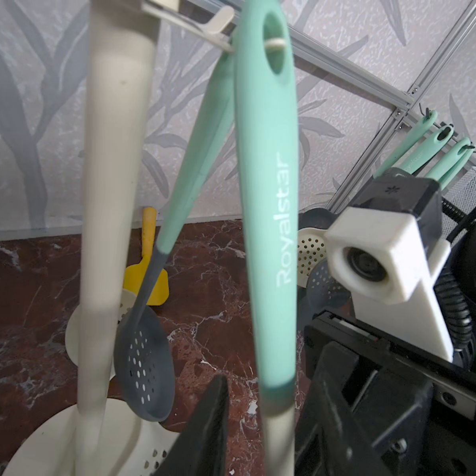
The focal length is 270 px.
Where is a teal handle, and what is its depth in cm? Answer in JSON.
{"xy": [265, 73], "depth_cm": 5.2}
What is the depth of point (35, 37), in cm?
30.1
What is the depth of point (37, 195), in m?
0.421
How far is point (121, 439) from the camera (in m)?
0.316
